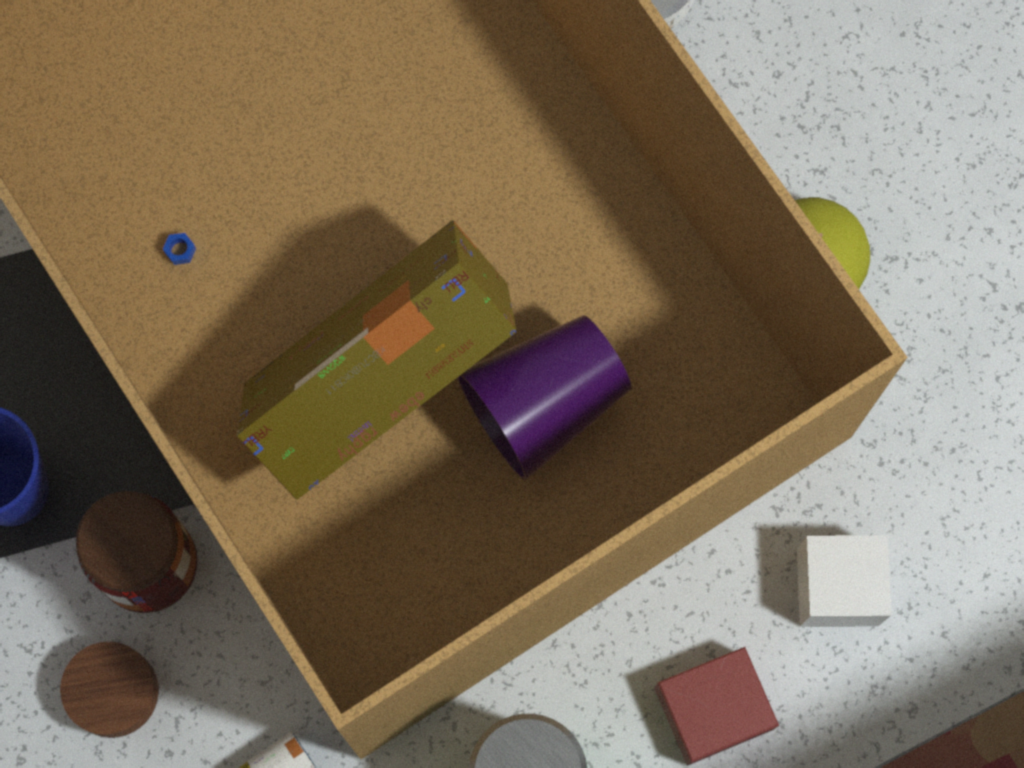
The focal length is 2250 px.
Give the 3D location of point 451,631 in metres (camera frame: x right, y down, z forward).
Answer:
(-0.041, 0.166, 1.510)

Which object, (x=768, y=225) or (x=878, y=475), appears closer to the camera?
(x=768, y=225)

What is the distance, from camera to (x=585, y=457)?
5.050 feet

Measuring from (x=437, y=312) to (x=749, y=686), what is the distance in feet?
1.052

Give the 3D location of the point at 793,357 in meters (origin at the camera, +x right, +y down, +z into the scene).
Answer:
(0.193, -0.018, 1.538)

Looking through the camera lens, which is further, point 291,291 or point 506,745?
point 291,291

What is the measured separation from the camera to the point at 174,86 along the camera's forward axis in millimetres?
1603

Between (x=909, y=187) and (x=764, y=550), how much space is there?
282 millimetres

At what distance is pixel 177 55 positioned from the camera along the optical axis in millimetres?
1608

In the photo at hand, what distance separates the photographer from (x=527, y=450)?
1.469 metres

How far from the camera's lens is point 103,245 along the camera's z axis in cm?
157.4

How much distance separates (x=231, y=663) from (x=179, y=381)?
0.199m

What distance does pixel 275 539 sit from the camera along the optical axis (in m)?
1.525

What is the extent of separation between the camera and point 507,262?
1573 millimetres

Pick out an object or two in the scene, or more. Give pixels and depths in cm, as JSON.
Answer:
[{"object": "cylinder", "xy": [109, 689], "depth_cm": 147.7}, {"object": "block", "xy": [716, 706], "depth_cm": 146.5}]

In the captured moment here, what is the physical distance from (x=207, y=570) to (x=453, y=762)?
21.1 centimetres

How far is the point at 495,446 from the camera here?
154.0cm
